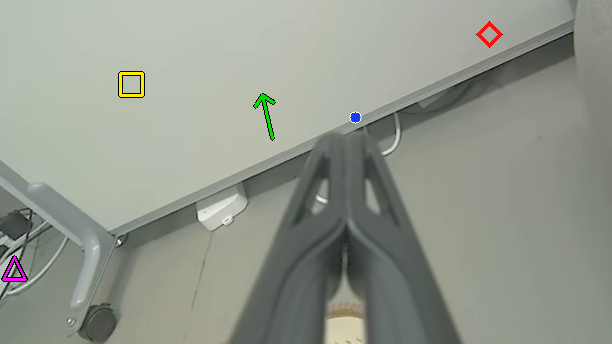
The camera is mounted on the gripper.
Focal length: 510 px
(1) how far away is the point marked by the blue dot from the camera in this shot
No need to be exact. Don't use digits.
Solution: Eighty-three centimetres.
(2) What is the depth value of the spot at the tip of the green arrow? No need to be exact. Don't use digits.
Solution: Eighty-one centimetres.
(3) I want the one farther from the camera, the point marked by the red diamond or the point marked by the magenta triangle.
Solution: The point marked by the magenta triangle.
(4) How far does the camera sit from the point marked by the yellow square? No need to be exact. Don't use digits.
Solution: Eighty centimetres.
